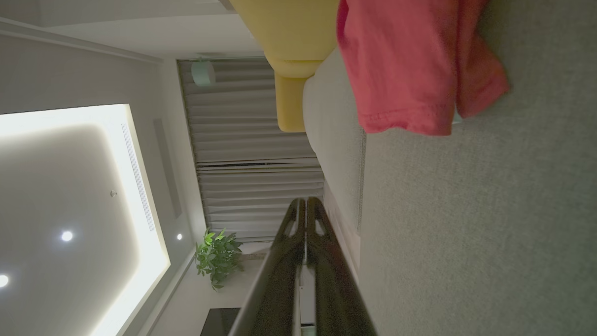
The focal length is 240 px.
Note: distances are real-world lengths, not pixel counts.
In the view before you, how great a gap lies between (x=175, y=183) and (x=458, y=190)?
412.7 centimetres

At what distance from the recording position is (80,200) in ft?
7.385

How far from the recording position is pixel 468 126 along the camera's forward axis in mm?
154

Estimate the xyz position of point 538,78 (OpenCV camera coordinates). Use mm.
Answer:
(114, -43, 111)

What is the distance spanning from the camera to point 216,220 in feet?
13.570

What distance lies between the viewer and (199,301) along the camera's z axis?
3006 millimetres

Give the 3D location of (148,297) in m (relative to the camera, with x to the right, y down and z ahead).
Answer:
(-1.795, 1.538, 2.774)

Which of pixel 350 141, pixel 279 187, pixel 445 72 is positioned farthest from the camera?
pixel 279 187

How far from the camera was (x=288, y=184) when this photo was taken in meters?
3.979

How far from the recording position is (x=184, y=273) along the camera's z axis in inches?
138.68

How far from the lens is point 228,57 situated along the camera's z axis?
343.7cm

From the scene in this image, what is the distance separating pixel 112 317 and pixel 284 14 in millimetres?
3303

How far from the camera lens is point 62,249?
6.639ft

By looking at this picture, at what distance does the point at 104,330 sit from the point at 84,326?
0.212 metres

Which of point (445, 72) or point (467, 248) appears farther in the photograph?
point (467, 248)

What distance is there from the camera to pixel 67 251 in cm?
206.3

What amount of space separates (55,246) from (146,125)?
1.664 metres

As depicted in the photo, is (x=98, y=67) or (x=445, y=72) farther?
(x=98, y=67)

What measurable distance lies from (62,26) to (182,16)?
844 mm

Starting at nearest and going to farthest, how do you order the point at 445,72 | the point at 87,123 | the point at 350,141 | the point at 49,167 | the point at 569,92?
the point at 569,92 → the point at 445,72 → the point at 350,141 → the point at 49,167 → the point at 87,123

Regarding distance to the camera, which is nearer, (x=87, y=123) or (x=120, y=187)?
(x=87, y=123)

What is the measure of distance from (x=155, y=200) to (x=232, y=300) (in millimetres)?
1670

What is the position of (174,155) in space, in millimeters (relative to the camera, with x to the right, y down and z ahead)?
(-1880, -192, 3734)
